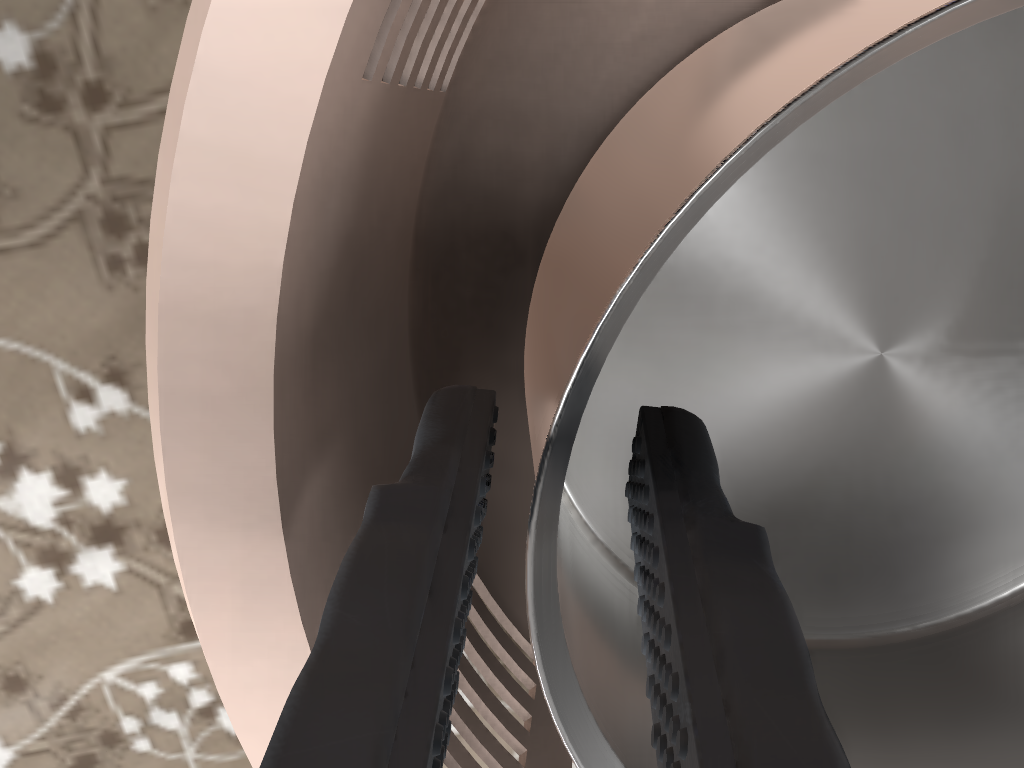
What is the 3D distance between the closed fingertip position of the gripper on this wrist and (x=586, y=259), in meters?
0.032

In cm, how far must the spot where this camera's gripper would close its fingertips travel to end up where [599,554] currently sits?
8.5

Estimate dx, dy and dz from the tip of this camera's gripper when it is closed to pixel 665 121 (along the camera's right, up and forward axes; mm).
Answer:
(19, 57, 6)

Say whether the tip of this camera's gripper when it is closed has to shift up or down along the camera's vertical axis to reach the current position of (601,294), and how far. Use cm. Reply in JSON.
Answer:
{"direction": "up", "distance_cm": 2.4}

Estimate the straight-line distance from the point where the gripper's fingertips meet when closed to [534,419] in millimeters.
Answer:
20

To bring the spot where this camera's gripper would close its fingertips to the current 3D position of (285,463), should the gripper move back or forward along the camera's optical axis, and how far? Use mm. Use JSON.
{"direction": "back", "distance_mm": 25}

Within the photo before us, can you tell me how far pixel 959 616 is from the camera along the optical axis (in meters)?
0.261

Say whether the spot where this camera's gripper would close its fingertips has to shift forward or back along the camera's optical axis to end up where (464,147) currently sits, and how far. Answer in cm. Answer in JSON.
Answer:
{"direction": "forward", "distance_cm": 3.6}

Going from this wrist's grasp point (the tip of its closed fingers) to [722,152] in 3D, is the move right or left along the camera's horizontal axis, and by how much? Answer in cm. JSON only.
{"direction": "right", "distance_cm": 2.1}

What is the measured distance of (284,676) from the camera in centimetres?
14.9

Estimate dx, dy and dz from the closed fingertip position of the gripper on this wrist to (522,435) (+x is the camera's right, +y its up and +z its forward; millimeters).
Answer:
(-6, -3, 71)

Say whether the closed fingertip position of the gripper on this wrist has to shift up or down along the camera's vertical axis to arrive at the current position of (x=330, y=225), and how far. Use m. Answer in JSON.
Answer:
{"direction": "up", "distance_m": 0.034}

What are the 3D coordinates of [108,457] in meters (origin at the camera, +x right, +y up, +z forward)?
(-0.098, -0.018, 0.237)

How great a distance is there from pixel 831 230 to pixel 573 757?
128mm

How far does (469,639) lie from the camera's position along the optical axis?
21.3cm

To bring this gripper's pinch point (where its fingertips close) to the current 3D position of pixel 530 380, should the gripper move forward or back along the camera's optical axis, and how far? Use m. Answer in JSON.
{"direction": "forward", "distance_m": 0.033}

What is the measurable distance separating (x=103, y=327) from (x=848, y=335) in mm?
174

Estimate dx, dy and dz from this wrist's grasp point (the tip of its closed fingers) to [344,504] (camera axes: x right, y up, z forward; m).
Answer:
(-0.038, -0.011, 0.003)

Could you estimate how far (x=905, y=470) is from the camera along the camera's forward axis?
0.244 m

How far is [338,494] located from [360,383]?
0.071 ft
